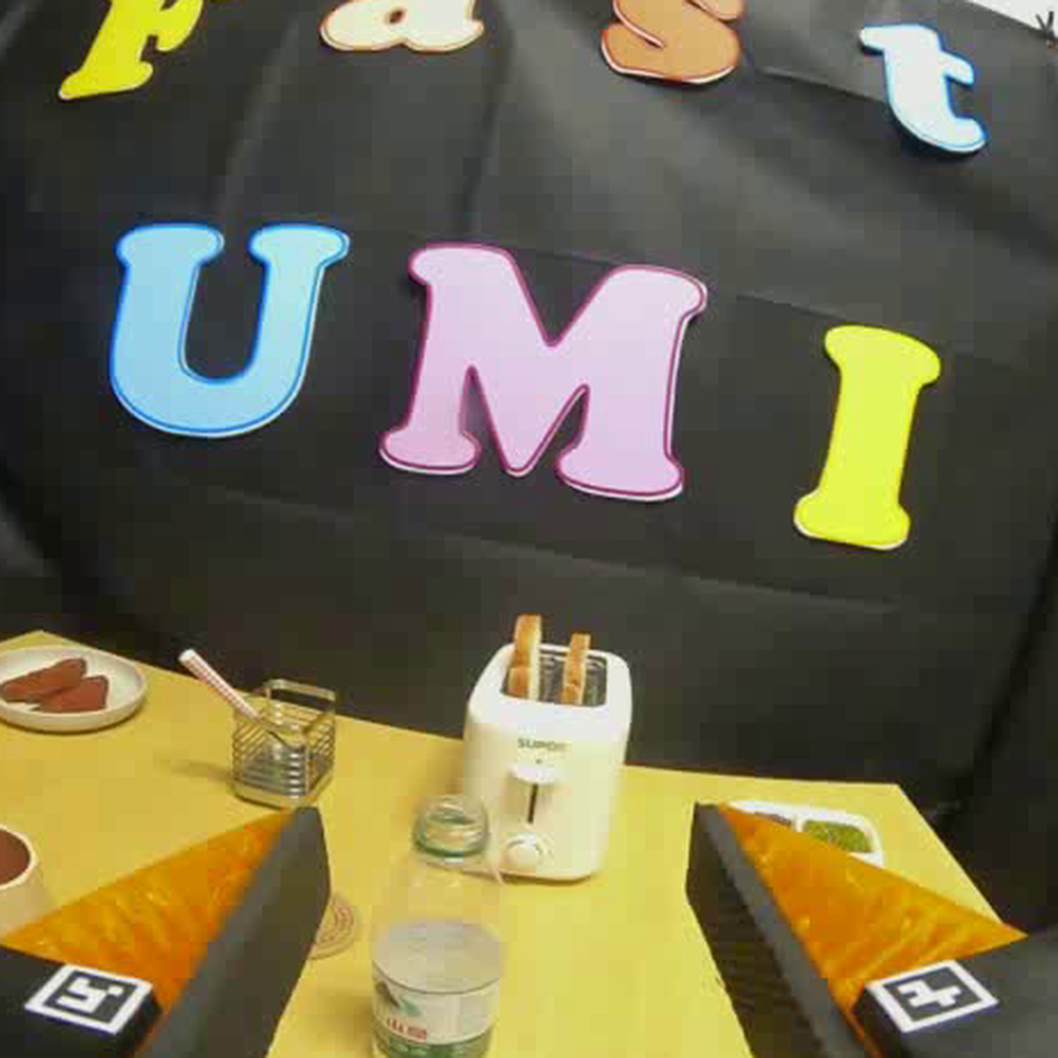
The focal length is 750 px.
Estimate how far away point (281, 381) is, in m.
0.867
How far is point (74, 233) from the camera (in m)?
0.881
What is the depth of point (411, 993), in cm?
24.1
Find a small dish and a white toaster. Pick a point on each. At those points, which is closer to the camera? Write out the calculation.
Small dish: pixel (17, 660), depth ≈ 74.1 cm
White toaster: pixel (546, 744), depth ≈ 49.9 cm
Comparison: 49.9 < 74.1
Answer: white toaster
